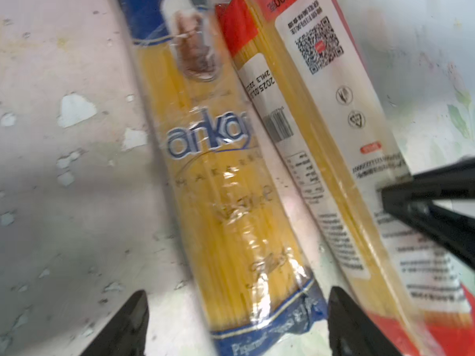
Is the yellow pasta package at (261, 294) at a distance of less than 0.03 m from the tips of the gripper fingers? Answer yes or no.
No
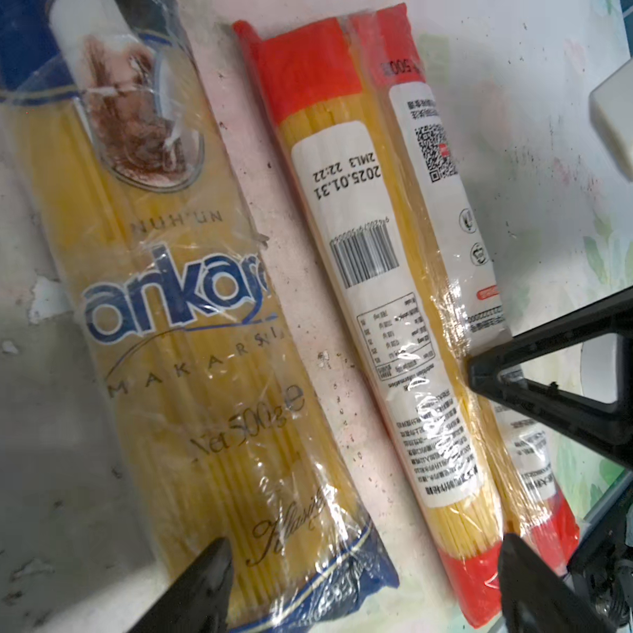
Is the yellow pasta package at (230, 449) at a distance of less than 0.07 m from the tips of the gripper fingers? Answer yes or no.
Yes
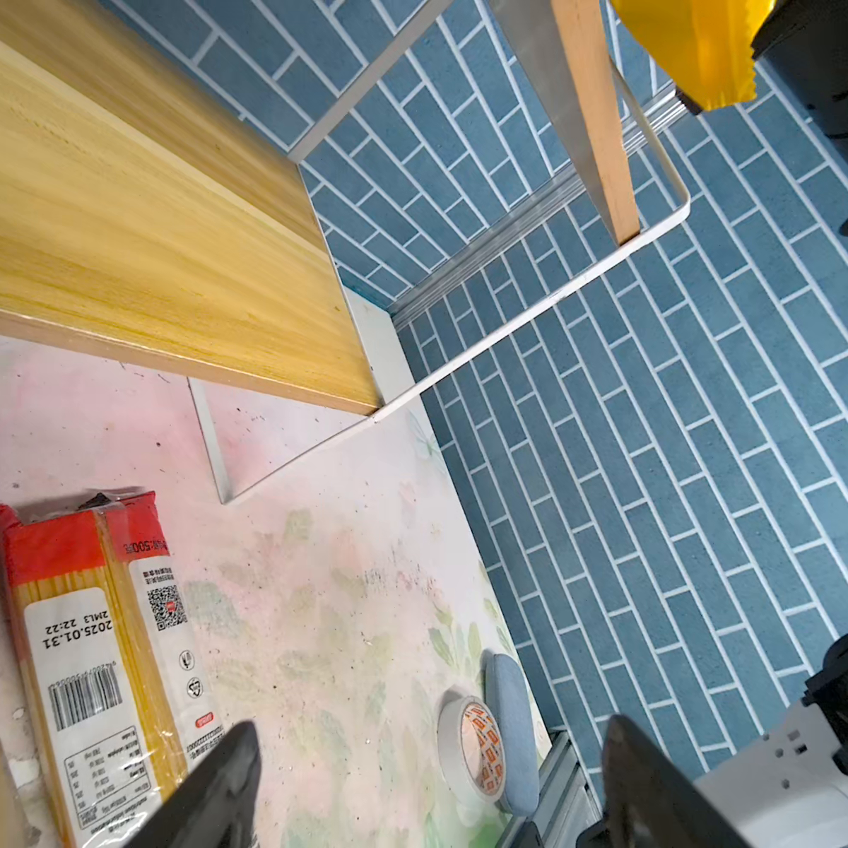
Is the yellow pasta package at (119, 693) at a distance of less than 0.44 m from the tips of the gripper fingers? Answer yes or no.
Yes
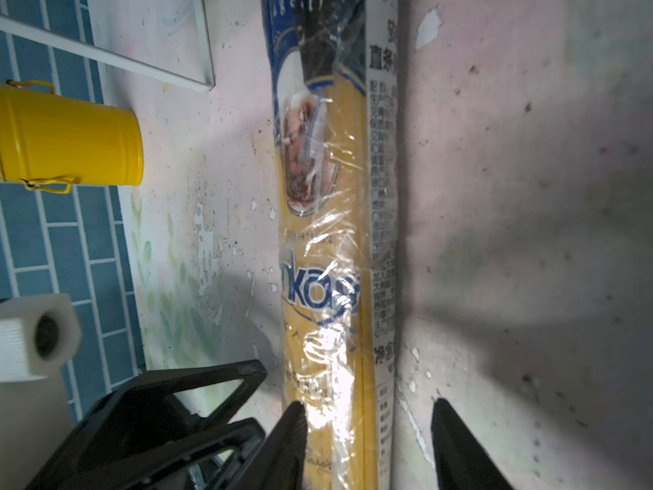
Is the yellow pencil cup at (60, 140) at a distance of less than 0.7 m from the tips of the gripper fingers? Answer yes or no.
Yes
